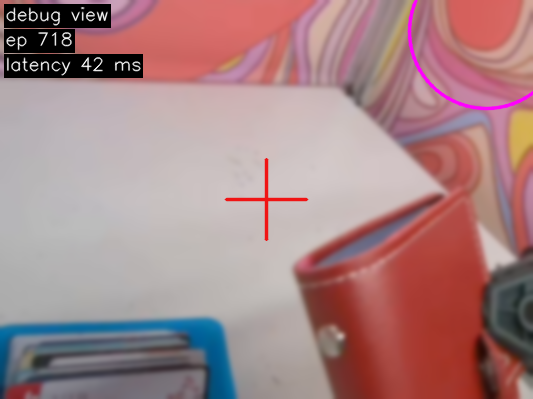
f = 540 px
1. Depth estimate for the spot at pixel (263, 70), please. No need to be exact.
The spot at pixel (263, 70) sits about 87cm away.
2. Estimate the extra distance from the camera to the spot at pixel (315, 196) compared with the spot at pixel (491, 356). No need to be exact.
Close to 51cm.
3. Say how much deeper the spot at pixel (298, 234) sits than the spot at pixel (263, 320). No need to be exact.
About 10cm.
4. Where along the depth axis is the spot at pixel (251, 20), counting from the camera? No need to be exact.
It's roughly 80cm from the lens.
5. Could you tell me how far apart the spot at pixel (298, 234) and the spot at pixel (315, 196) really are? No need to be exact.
Best guess: 8cm.
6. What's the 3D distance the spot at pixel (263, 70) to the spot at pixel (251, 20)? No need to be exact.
Roughly 9cm.
